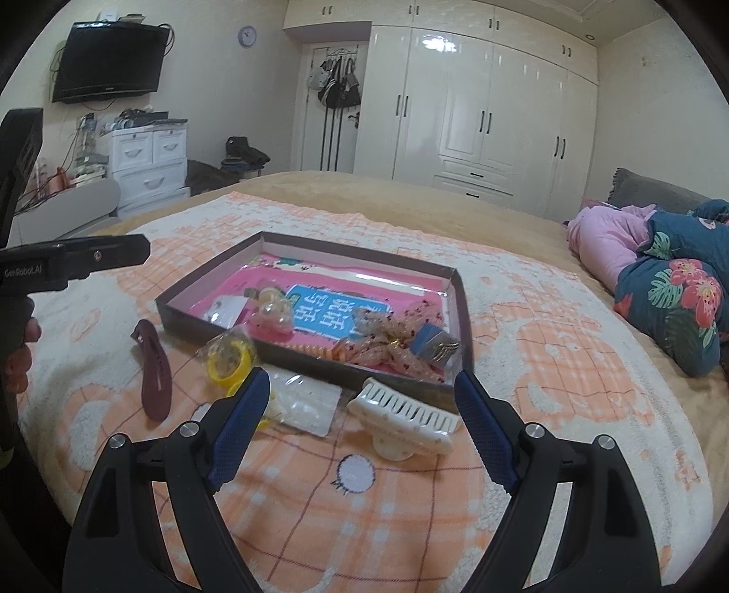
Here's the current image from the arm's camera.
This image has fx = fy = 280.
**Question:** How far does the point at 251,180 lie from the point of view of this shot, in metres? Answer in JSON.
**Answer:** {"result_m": 1.112}

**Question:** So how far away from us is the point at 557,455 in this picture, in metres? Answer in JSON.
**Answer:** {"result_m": 0.056}

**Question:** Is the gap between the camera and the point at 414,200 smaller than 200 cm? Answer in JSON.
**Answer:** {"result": true}

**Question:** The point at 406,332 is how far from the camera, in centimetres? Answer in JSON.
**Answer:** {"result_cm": 25.8}

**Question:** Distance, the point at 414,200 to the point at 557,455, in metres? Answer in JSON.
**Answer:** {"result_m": 1.107}

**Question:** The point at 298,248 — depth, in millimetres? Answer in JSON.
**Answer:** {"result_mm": 412}

